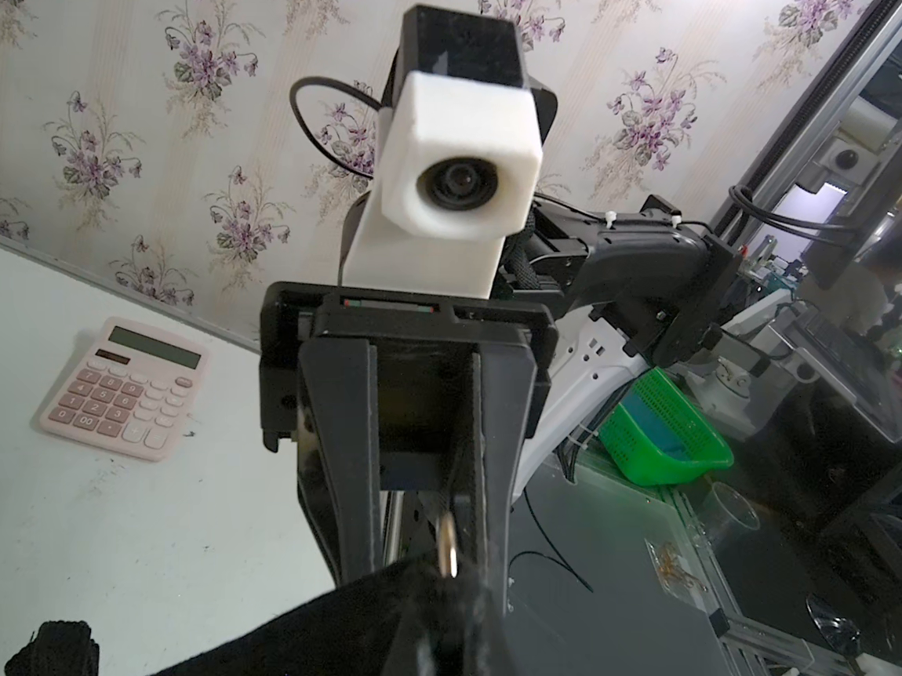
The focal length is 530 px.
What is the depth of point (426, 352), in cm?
16.8
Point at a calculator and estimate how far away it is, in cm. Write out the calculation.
Position in the image: (123, 397)
Edge pixels: (102, 448), (147, 325)
Apparent span = √((147 - 102)² + (448 - 325)²) = 131 px
True span ≈ 15.0 cm
Distance from the camera = focal length · true span / apparent span = 530 · 15.0 / 131 = 60.7 cm
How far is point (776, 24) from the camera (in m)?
0.646
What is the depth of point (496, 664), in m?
0.074
